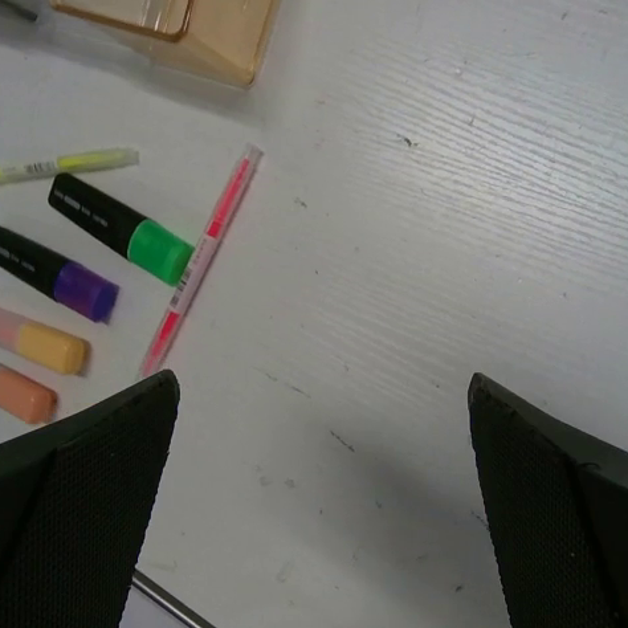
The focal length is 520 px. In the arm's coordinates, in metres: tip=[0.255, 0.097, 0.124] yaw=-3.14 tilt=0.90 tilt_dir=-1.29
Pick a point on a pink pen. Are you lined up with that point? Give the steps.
Pink pen: pixel (232, 195)
Spot straight below the gripper: (406, 352)
Error right in the image ≈ -0.095 m
Error up in the image ≈ 0.081 m
Image right, in the arm's axes = (cos(yaw), sin(yaw)) = (cos(-3.14), sin(-3.14)) = (-1.000, -0.002)
Image up, in the arm's axes = (-sin(yaw), cos(yaw)) = (0.002, -1.000)
Move = error right × image right + error up × image up = -0.095 × (-1.000, -0.002) + 0.081 × (0.002, -1.000) = (0.095, -0.081) m
Goal = tip + move = (0.255, 0.097) + (0.095, -0.081) = (0.350, 0.016) m
Length of the move = √(0.095² + (-0.081)²) = 0.125 m
Lined up (within 0.02 m)? 0.125 ≥ 0.02, so no
